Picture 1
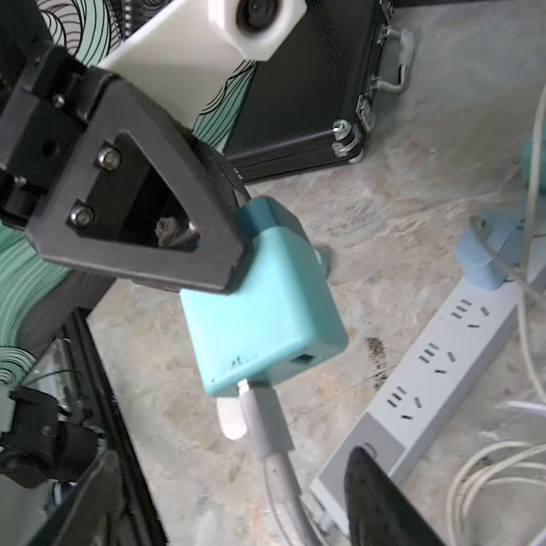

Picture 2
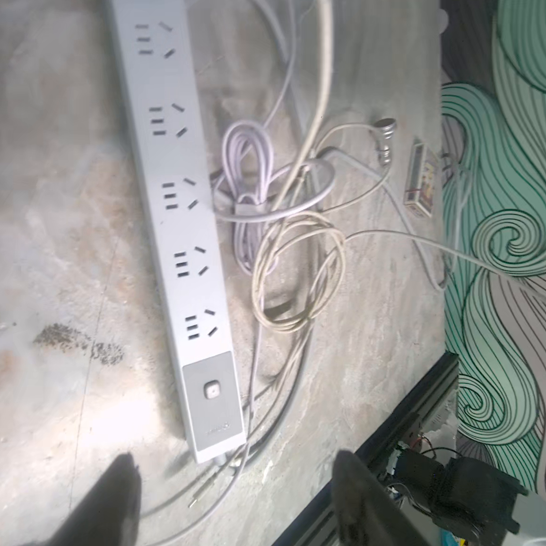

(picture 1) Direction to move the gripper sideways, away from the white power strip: left.
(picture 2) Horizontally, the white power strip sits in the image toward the left.
